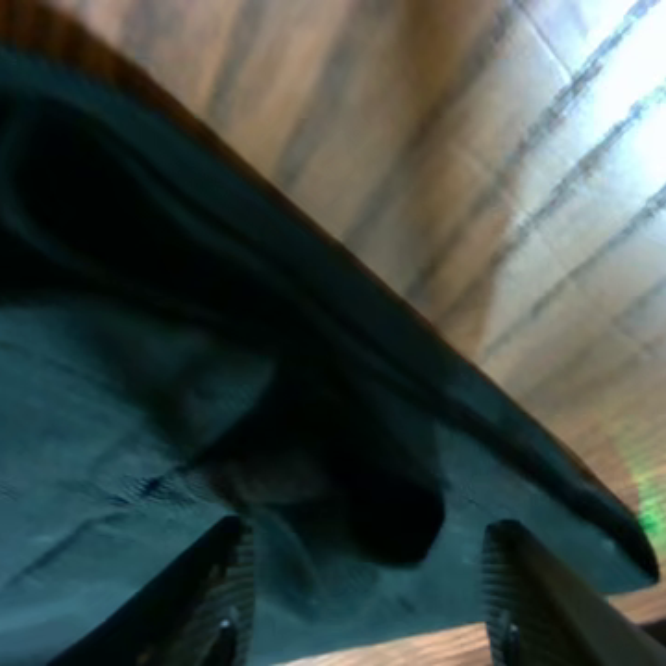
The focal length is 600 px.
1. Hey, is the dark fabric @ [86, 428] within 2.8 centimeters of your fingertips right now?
Nope.
